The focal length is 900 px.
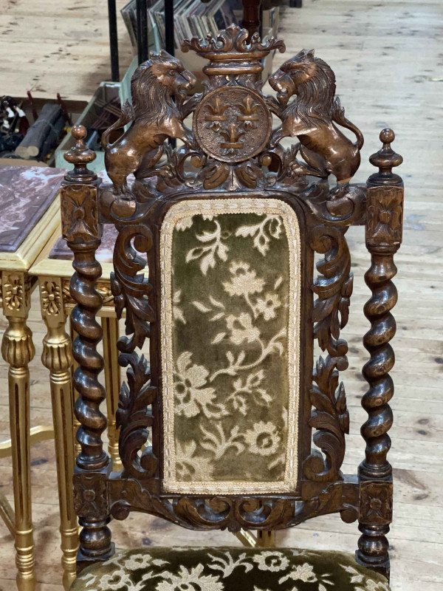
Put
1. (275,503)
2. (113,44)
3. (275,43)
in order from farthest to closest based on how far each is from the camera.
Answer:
(113,44), (275,503), (275,43)

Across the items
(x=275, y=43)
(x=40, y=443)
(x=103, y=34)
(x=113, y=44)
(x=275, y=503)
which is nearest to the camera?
(x=275, y=43)

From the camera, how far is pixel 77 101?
160 inches

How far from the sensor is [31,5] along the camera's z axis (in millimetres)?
5879

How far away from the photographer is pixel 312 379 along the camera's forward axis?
125cm

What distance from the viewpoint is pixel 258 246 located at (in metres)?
1.17

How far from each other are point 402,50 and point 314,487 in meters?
4.78

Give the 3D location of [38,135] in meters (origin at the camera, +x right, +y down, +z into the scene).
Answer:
(-0.74, -0.65, 3.64)

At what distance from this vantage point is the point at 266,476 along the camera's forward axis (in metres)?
1.29

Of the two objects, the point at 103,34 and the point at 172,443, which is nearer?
the point at 172,443

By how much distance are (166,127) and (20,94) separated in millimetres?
3332

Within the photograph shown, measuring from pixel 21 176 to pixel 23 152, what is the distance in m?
1.78

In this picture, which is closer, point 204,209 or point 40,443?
point 204,209

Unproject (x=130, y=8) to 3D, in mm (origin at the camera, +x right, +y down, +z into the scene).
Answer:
(-445, -1398, 4383)

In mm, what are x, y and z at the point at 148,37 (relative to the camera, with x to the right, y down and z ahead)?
(-338, -1201, 4184)

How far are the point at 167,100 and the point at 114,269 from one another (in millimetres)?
241

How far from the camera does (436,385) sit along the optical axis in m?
2.54

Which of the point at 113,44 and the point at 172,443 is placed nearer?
the point at 172,443

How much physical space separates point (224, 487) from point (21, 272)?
543mm

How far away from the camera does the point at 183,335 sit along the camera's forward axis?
1220 millimetres

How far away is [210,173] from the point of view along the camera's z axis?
116 cm

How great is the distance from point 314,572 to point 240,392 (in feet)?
0.93

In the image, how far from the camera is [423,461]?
223 cm
